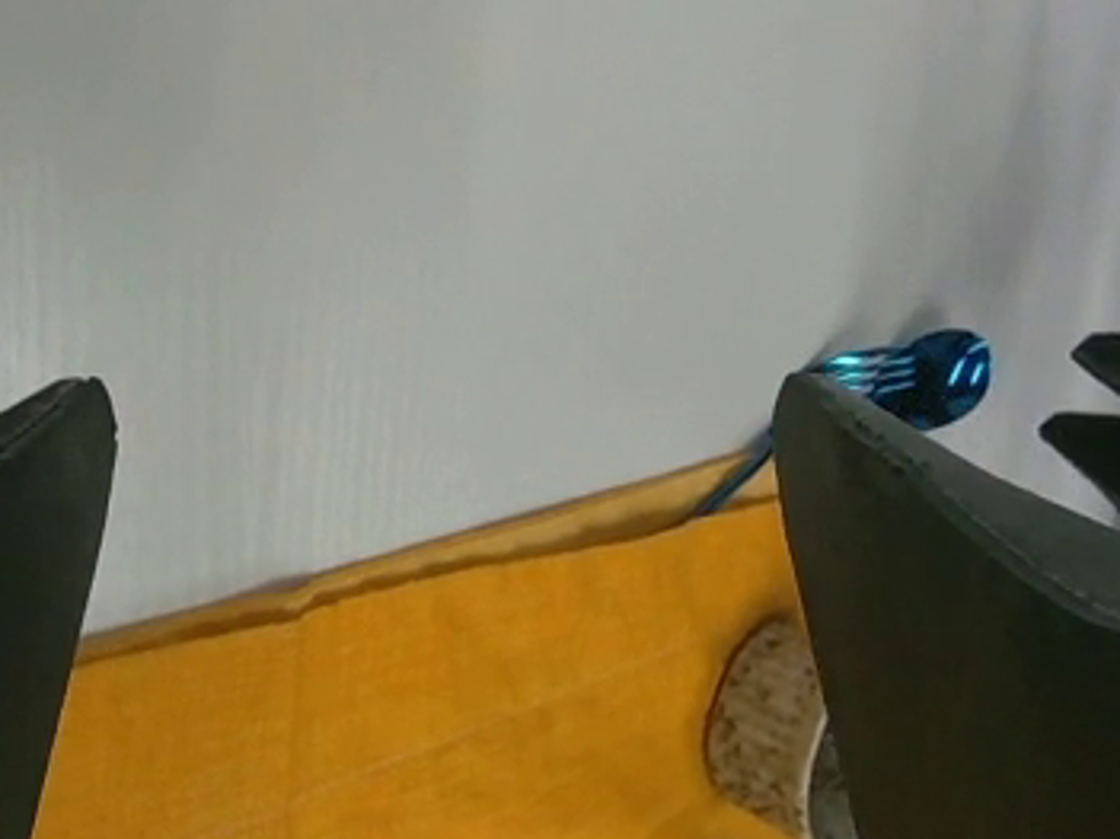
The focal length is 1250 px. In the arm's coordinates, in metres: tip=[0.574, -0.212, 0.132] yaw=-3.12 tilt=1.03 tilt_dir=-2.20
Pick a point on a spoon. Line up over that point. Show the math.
Spoon: pixel (910, 381)
Spot straight below the gripper: (26, 309)
Gap right in the image: about 0.343 m
Gap up in the image: about -0.069 m
Image right, in the arm's axes = (cos(yaw), sin(yaw)) = (cos(-3.12), sin(-3.12)) = (-1.000, -0.022)
Image up, in the arm's axes = (-sin(yaw), cos(yaw)) = (0.022, -1.000)
Move = gap right * image right + gap up * image up = 0.343 * (-1.000, -0.022) + (-0.069) * (0.022, -1.000) = (-0.345, 0.061) m
Goal = tip + move = (0.574, -0.212) + (-0.345, 0.061) = (0.229, -0.151) m
Distance to move = sqrt((-0.345)^2 + 0.061^2) = 0.350 m
Lined up to begin with (within 0.02 m)? 0.350 >= 0.02, so no
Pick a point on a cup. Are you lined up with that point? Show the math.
Cup: pixel (767, 738)
Spot straight below the gripper: (26, 309)
Gap right in the image: about 0.232 m
Gap up in the image: about -0.166 m
Image right, in the arm's axes = (cos(yaw), sin(yaw)) = (cos(-3.12), sin(-3.12)) = (-1.000, -0.022)
Image up, in the arm's axes = (-sin(yaw), cos(yaw)) = (0.022, -1.000)
Move = gap right * image right + gap up * image up = 0.232 * (-1.000, -0.022) + (-0.166) * (0.022, -1.000) = (-0.236, 0.161) m
Goal = tip + move = (0.574, -0.212) + (-0.236, 0.161) = (0.338, -0.051) m
Distance to move = sqrt((-0.236)^2 + 0.161^2) = 0.286 m
Lined up (within 0.02 m)? 0.286 >= 0.02, so no
